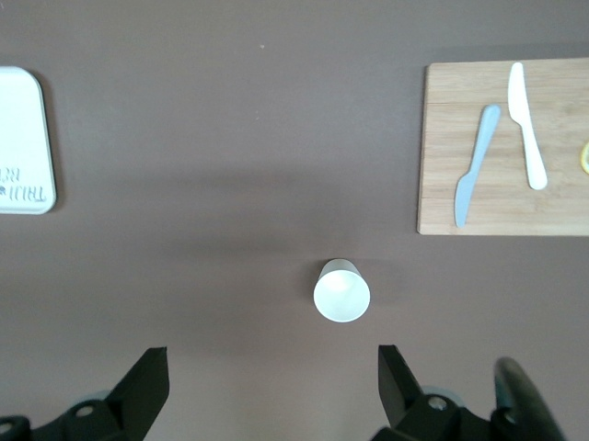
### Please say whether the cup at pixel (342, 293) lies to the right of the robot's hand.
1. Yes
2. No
1.

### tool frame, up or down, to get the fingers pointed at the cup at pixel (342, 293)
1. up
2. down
2.

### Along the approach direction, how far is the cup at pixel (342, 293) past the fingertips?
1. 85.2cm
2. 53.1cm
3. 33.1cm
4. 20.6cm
3.

